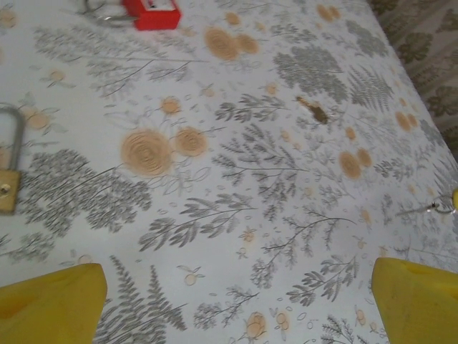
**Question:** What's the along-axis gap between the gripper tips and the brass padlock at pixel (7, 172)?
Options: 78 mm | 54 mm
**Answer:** 78 mm

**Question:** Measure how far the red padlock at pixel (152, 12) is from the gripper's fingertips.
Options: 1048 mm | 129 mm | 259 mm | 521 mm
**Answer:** 259 mm

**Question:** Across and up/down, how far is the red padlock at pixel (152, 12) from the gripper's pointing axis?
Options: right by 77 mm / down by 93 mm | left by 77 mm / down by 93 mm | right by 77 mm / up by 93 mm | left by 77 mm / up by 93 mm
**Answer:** left by 77 mm / up by 93 mm

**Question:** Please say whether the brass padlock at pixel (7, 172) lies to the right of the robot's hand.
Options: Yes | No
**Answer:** No

